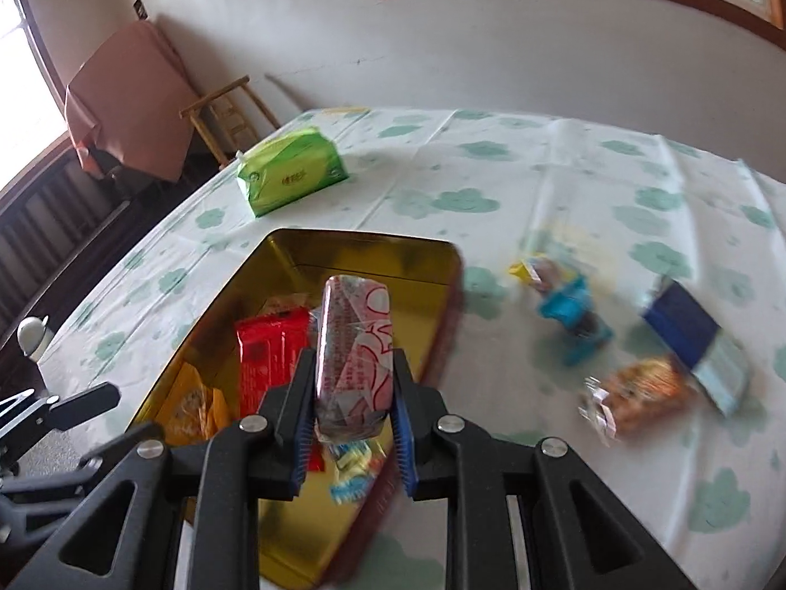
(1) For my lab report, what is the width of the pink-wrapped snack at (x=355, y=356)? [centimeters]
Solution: about 2.3 cm
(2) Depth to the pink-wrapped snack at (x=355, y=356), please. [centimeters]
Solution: about 10.0 cm
